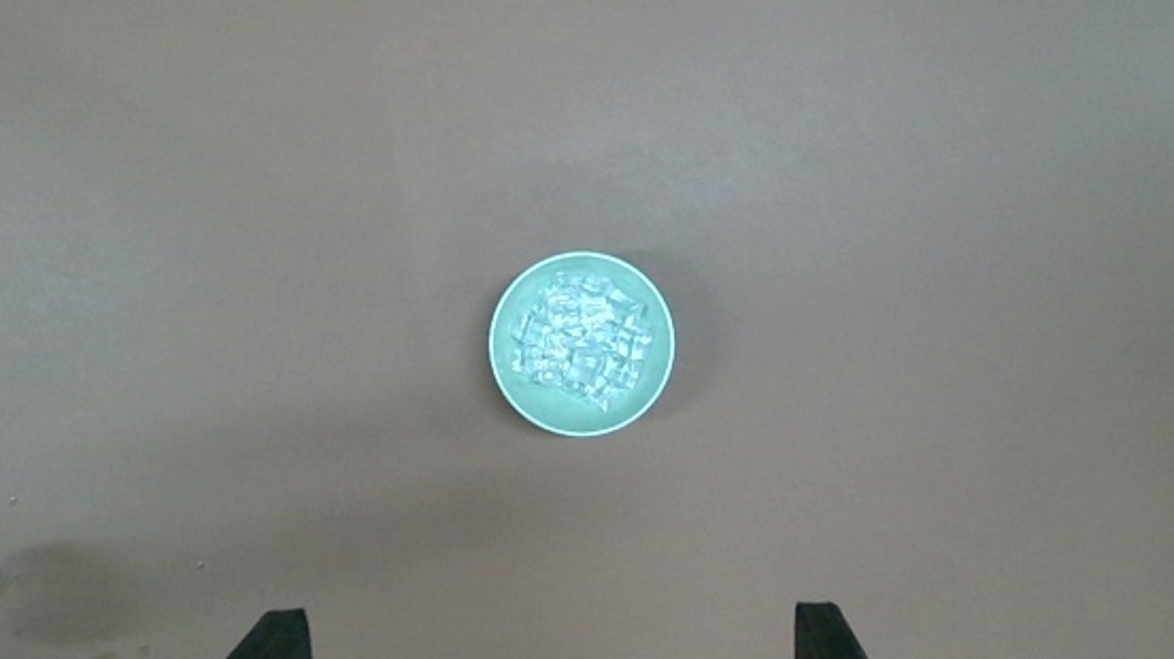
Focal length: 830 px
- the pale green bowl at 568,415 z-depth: 62.2 cm
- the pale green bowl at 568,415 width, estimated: 13.4 cm
